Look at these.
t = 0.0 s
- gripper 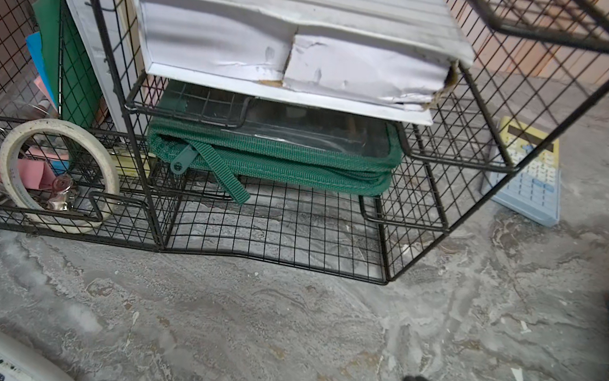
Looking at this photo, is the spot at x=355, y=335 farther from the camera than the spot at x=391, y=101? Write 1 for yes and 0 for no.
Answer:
1
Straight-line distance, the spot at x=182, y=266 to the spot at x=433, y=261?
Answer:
approx. 24.4cm
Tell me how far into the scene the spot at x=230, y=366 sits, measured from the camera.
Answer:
approx. 21.1cm
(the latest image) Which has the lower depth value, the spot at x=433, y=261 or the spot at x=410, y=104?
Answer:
the spot at x=410, y=104
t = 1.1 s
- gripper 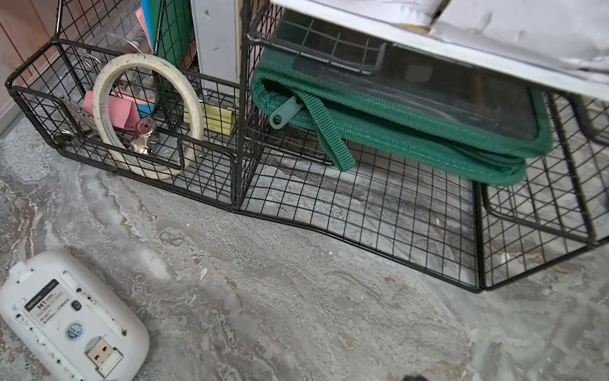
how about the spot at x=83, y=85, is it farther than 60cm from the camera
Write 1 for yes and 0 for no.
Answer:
0
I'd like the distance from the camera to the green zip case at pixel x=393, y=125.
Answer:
approx. 18.6cm
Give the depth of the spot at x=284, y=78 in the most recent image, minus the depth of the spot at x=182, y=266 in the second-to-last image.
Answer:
-7.6cm
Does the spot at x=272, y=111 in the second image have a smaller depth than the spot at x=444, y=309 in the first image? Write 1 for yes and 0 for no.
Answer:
1
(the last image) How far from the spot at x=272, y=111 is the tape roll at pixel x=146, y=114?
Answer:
approx. 15.2cm
